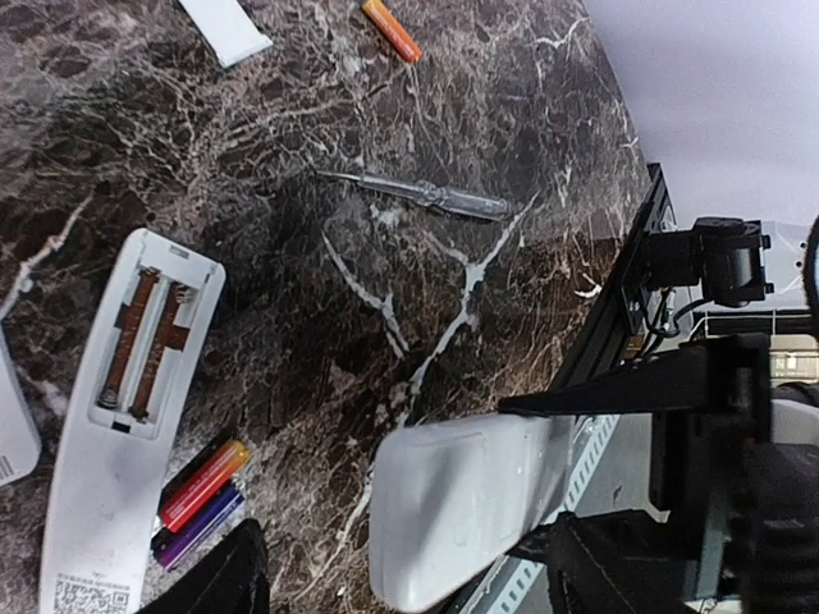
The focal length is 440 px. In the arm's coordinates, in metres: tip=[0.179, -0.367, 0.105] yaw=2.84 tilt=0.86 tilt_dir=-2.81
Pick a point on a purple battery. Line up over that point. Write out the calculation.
Purple battery: at (214, 512)
Spot straight below the gripper: (373, 524)
Gap right in the picture ≈ -0.020 m
Gap up in the picture ≈ -0.017 m (measured parallel to the ground, though from here the point appears above the landing spot)
Picture right, in the arm's axes = (cos(yaw), sin(yaw)) = (cos(2.84), sin(2.84)) = (-0.955, 0.297)
Picture up, in the arm's axes = (-sin(yaw), cos(yaw)) = (-0.297, -0.955)
Move = gap right × picture right + gap up × picture up = -0.020 × (-0.955, 0.297) + (-0.017) × (-0.297, -0.955) = (0.024, 0.010) m
Goal = tip + move = (0.179, -0.367) + (0.024, 0.010) = (0.203, -0.357) m
Distance to move = √(0.024² + 0.010²) = 0.026 m
Lined up before the move (within 0.02 m)? 0.026 ≥ 0.02, so no
